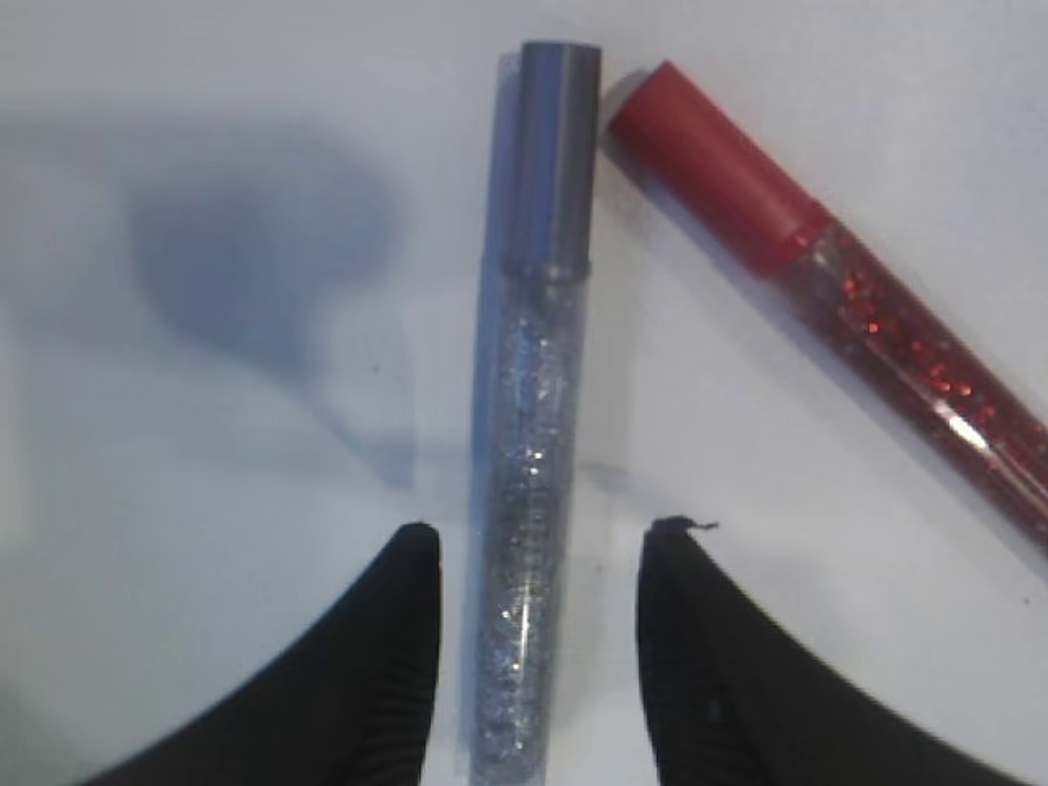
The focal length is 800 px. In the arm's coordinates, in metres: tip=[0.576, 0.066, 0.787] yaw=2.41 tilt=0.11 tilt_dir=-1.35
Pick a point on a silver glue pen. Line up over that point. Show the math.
Silver glue pen: at (533, 442)
Going straight down, the gripper lands at: (545, 535)
Error right in the image ~ -0.002 m
Error up in the image ~ 0.016 m
Image right, in the arm's axes = (cos(yaw), sin(yaw)) = (cos(2.41), sin(2.41)) = (-0.744, 0.668)
Image up, in the arm's axes = (-sin(yaw), cos(yaw)) = (-0.668, -0.744)
Move = error right * image right + error up * image up = -0.002 * (-0.744, 0.668) + 0.016 * (-0.668, -0.744) = (-0.009, -0.013) m
Target = tip + move = (0.576, 0.066) + (-0.009, -0.013) = (0.567, 0.053) m
Distance to move = sqrt((-0.009)**2 + (-0.013)**2) = 0.016 m
Lined up before moving (within 0.02 m)? 0.016 < 0.02, so yes
